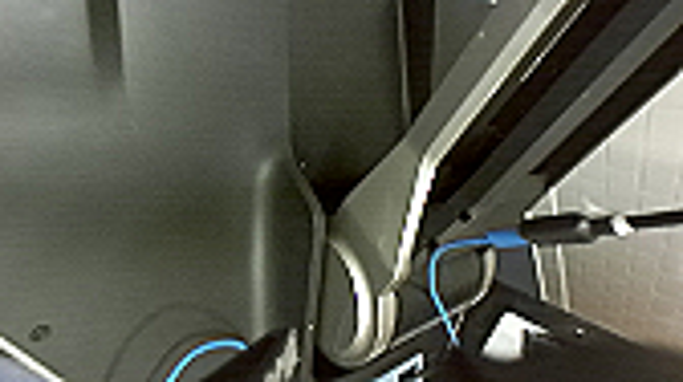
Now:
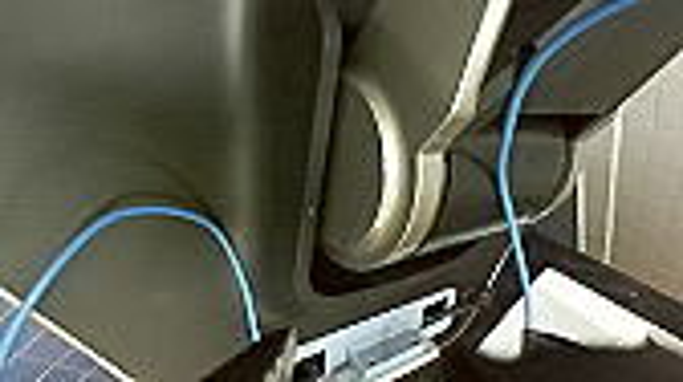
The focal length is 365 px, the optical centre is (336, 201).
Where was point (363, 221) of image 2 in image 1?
[348, 335]
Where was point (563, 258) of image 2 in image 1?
[518, 301]
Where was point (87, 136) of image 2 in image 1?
[164, 301]
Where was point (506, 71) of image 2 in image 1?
[423, 251]
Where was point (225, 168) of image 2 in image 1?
[249, 302]
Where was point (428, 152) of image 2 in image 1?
[384, 296]
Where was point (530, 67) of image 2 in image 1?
[434, 253]
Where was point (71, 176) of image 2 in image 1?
[153, 330]
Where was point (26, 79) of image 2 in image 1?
[131, 275]
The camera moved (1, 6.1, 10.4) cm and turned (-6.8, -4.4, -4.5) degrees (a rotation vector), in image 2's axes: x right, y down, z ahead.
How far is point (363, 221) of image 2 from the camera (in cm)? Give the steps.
Match in image 1: (348, 335)
Lens distortion: small
Without the rotation = (348, 335) rotated by (6.8, 4.4, 4.5) degrees = (367, 290)
Shift in y = 290 − 221 = 69 px
Pixels from centre = 290 − 201 = 89 px
Depth = (focal length × move down − pixels from centre × move ahead) ÷ shift = (365 × 6.1 − 89 × 10.4) ÷ 69 = (2226.5 − 925.6) ÷ 69 = 1300.9 ÷ 69 = 18.9 cm
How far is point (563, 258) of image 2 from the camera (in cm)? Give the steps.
Match in image 1: (518, 301)
Lens distortion: small
Without the rotation = (518, 301) rotated by (6.8, 4.4, 4.5) degrees = (542, 274)
Shift in x = 542 − 563 = -21 px
Pixels from centre = 542 − 336 = 206 px
Depth = (focal length × move right − pixels from centre × move ahead) ÷ shift = (365 × 1 − 206 × 10.4) ÷ (-21) = (365 − 2142.4) ÷ (-21) = -1777.4 ÷ (-21) = 84.6 cm
